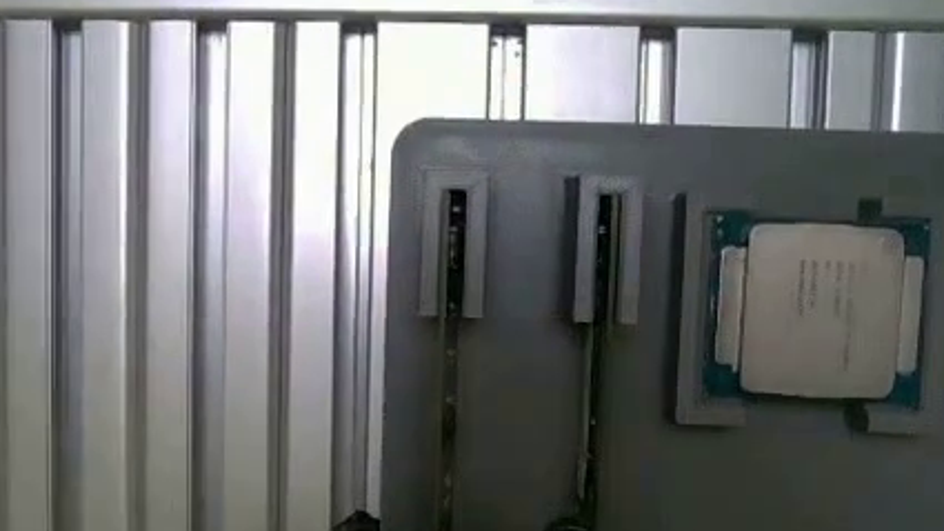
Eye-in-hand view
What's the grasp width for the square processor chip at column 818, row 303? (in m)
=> 0.050
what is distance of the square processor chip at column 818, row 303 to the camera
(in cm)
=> 20.9
